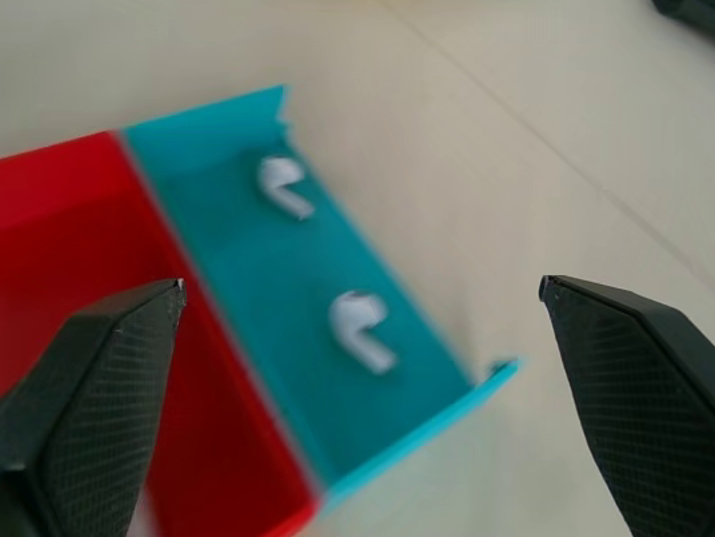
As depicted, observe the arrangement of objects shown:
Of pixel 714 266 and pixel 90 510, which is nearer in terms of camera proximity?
pixel 90 510

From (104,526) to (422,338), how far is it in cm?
16.2

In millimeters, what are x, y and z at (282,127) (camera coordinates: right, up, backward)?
(-39, 72, -265)

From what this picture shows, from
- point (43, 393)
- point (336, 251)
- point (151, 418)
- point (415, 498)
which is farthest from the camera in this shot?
point (336, 251)

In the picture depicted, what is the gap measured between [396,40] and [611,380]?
0.32 metres

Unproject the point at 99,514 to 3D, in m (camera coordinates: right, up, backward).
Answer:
(-0.032, -0.031, -0.066)

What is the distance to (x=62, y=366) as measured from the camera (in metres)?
0.06

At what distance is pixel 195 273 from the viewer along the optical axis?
19.9 centimetres

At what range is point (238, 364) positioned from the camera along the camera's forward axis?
186mm

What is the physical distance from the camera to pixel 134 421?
0.250ft

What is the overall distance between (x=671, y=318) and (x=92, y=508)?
0.262 ft

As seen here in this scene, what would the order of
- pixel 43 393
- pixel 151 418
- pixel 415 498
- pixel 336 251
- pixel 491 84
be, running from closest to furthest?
pixel 43 393 < pixel 151 418 < pixel 415 498 < pixel 336 251 < pixel 491 84

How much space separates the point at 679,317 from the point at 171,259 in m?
0.18

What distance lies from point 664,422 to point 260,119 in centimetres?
22.5

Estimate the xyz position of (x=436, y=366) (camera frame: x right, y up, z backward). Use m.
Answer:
(0.031, -0.038, -0.209)

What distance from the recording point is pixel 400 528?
0.17 meters

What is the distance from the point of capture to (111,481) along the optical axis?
0.225 feet

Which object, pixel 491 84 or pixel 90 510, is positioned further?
pixel 491 84

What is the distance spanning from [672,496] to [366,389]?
0.14 meters

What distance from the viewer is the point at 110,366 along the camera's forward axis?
68 mm

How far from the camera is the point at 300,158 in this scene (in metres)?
0.26

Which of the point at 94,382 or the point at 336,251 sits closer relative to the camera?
the point at 94,382

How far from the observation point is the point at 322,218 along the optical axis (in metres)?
0.24
